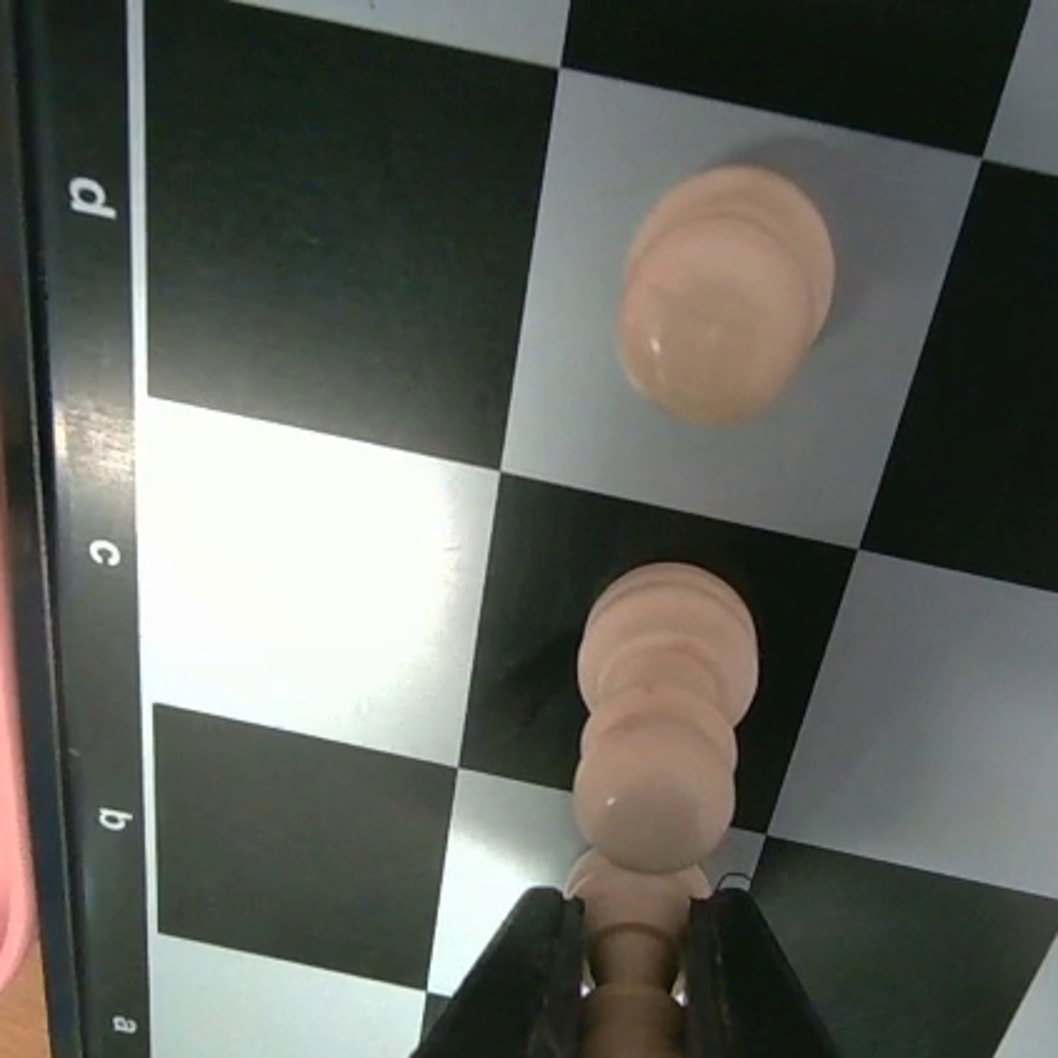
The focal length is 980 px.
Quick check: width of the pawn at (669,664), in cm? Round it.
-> 1 cm
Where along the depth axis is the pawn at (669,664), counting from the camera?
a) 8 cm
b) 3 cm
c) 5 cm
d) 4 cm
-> a
